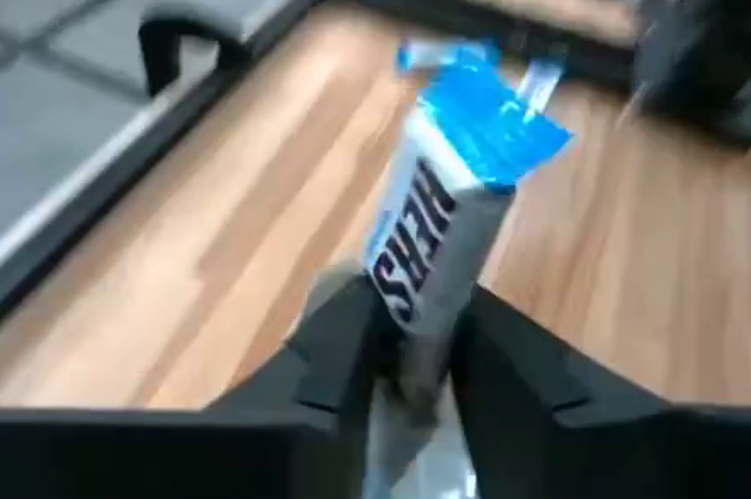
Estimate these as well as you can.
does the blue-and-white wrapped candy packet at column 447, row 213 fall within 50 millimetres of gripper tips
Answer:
Yes
